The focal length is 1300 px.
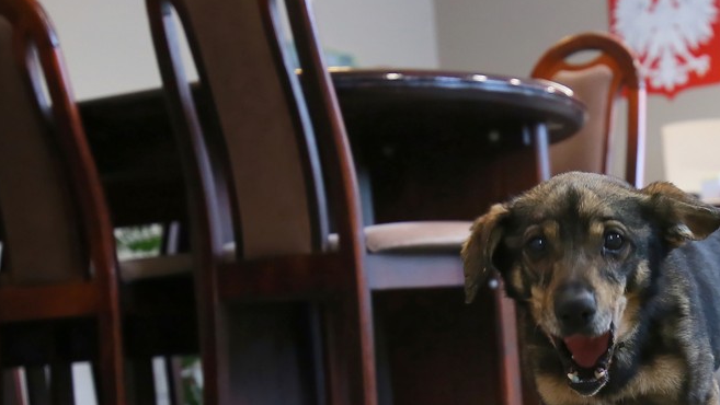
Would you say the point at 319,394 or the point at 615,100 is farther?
the point at 615,100

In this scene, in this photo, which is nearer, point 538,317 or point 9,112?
point 538,317

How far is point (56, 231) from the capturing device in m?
2.95

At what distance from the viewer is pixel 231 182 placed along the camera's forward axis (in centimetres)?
270

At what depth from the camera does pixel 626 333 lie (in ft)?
4.88

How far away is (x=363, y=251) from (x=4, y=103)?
95 cm

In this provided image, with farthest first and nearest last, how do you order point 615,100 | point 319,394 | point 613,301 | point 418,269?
point 615,100
point 319,394
point 418,269
point 613,301

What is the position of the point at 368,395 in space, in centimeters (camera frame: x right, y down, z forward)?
(2, 37, 248)

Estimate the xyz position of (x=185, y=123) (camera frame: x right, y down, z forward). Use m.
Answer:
(-0.36, -0.16, 2.71)

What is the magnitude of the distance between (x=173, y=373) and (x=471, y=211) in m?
1.69

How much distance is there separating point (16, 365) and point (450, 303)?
3.52 ft

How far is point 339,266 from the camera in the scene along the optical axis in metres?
2.55

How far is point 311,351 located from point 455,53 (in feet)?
19.1

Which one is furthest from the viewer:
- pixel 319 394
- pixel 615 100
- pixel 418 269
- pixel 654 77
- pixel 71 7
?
pixel 654 77

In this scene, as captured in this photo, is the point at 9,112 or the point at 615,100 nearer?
the point at 9,112

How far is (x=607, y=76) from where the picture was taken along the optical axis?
3.91 metres

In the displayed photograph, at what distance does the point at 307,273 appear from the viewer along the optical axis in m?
2.60

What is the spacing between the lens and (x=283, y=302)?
3.05m

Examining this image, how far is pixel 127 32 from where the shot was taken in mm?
6310

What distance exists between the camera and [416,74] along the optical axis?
270 centimetres

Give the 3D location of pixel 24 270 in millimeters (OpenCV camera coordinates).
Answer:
(-753, 156, 3000)

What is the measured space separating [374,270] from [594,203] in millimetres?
1142

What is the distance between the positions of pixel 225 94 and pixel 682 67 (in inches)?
221
